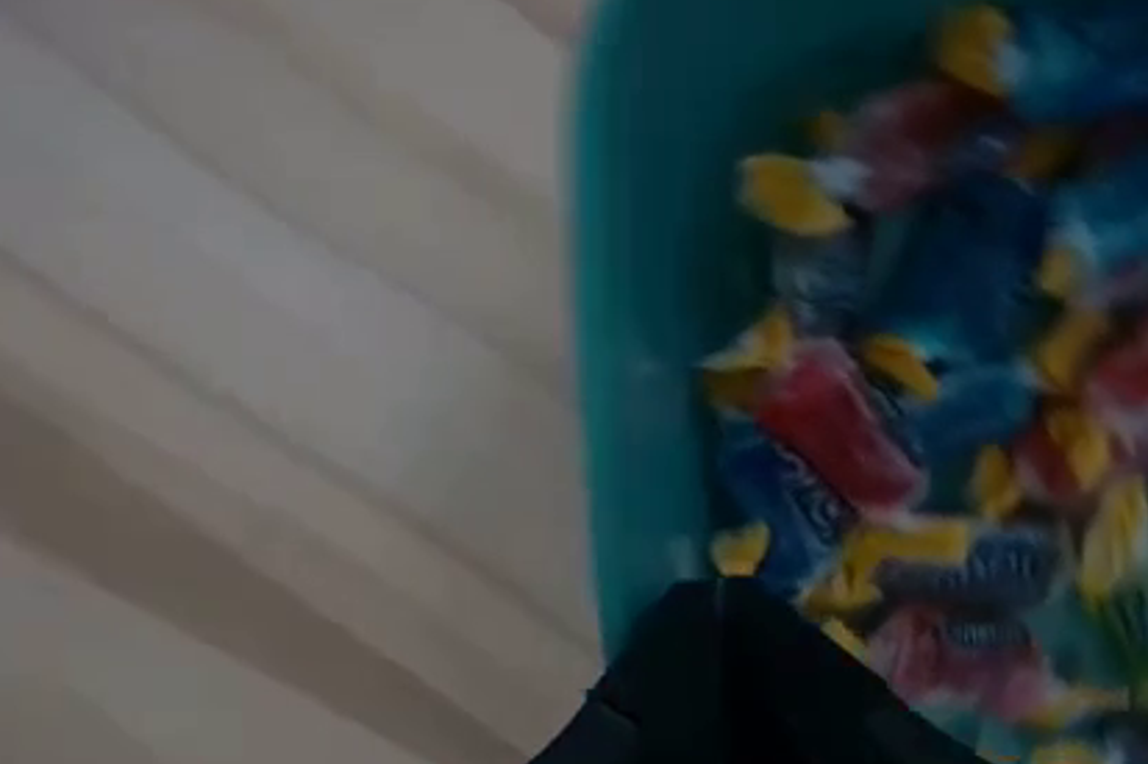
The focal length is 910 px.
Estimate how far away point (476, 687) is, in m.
0.18
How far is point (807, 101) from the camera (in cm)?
15.8
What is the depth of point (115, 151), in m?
0.17
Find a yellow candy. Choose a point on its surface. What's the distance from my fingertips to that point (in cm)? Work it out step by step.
Where the fingertips would meet: at (693, 615), depth ≈ 10.9 cm
Yellow candy: at (785, 201), depth ≈ 15.6 cm
Ahead = object depth - fingertip depth = 15.6 - 10.9 = 4.7 cm
Right of the fingertips ≈ 2.0 cm
Down from the fingertips ≈ -6.3 cm
Straight-line distance = √(ahead² + right² + down²) = √(4.7² + 2.0² + (-6.3)²) = 8.1 cm
